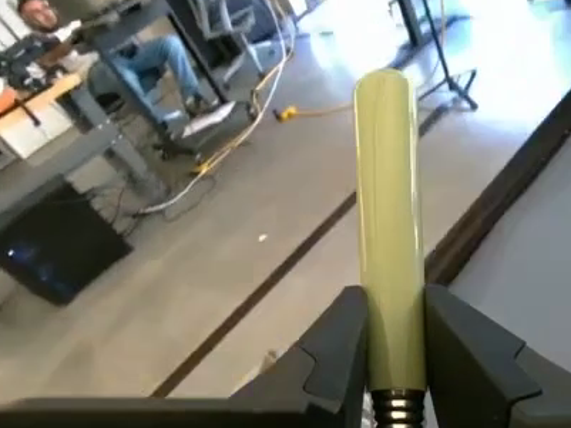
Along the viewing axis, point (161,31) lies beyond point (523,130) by 1.8 meters.
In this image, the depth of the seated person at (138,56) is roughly 3.5 meters.
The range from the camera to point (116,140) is 3.2 meters.
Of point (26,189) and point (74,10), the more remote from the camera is point (74,10).
